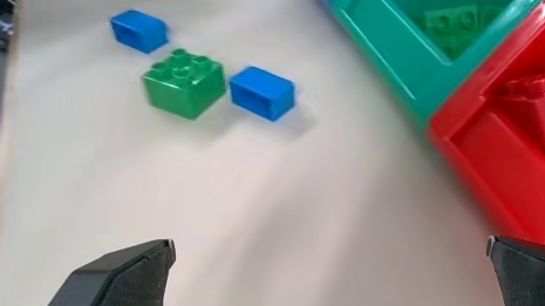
1. What gripper opening do I need for the blue block at [137, 29]?
Approx. 0.9 inches.
